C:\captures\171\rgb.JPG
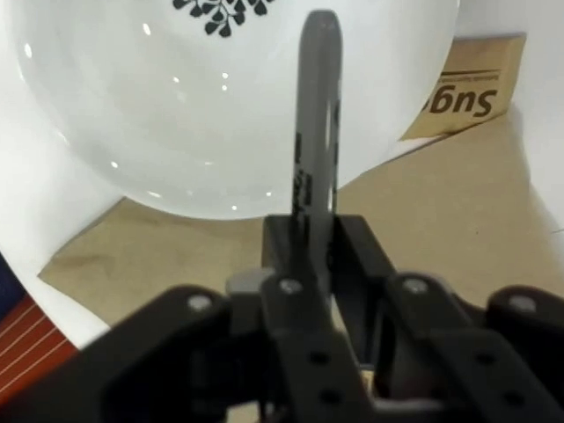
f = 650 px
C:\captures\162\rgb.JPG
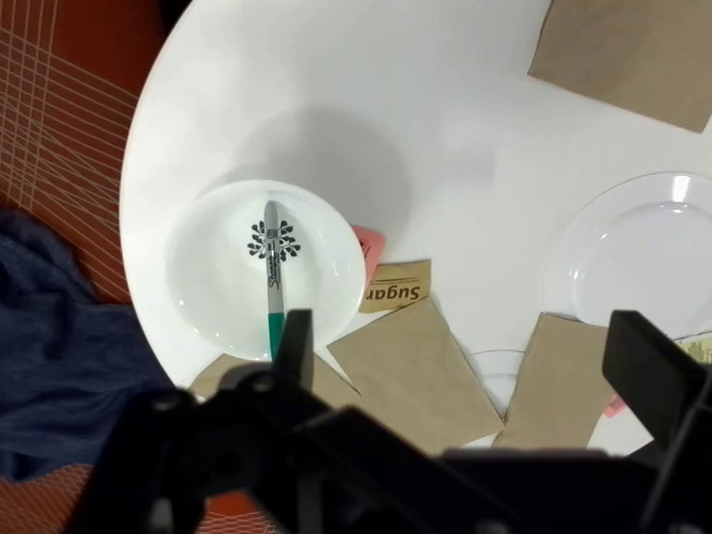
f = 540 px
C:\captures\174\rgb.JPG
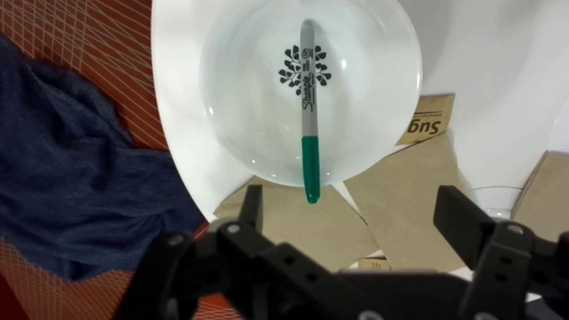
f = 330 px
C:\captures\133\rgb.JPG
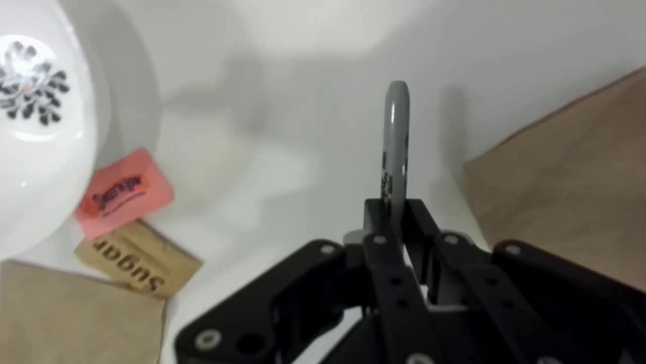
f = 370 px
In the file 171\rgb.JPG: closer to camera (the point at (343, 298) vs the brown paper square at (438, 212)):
the point at (343, 298)
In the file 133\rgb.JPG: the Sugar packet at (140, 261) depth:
23.0 cm
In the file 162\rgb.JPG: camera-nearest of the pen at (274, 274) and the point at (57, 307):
the pen at (274, 274)
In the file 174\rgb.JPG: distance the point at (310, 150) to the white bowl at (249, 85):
7.4 cm
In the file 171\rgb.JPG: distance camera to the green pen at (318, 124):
16.9 cm
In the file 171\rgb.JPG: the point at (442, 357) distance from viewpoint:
10.3 cm
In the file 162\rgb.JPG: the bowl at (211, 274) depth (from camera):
44.0 cm
